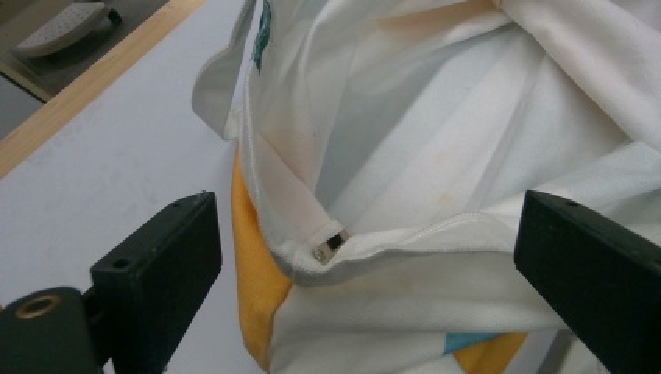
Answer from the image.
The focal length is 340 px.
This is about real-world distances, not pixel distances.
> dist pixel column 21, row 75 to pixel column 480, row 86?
140.1 centimetres.
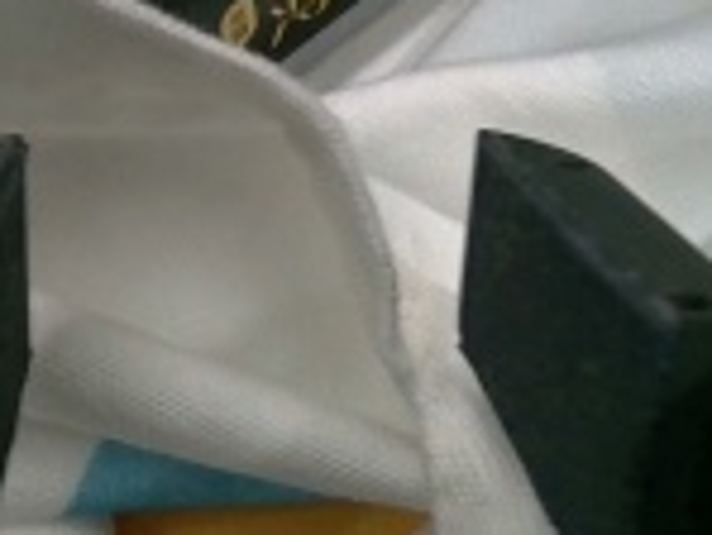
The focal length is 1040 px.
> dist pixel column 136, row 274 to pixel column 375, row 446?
3.6 centimetres.
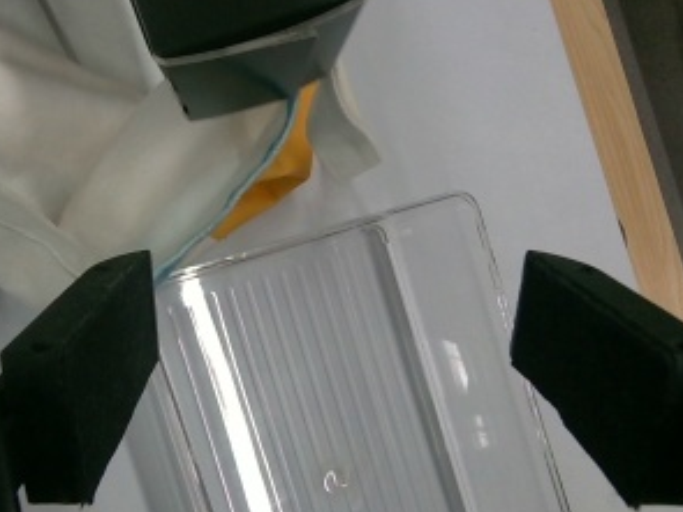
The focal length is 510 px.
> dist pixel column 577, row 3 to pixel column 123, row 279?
47.8 centimetres.
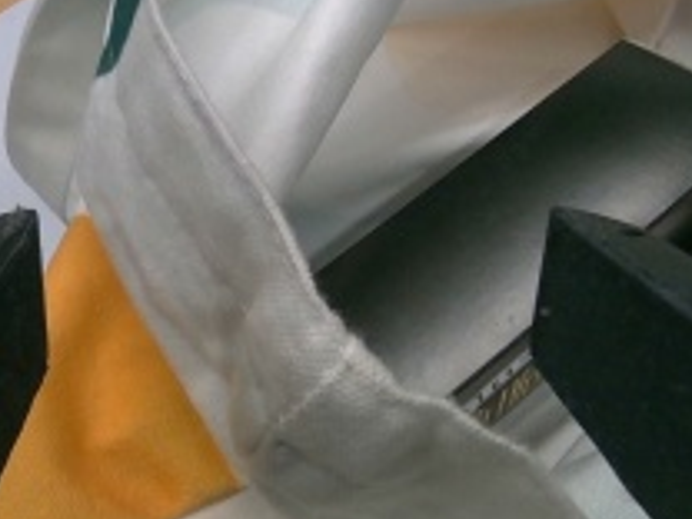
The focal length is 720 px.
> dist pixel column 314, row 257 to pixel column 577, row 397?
17.0 centimetres.
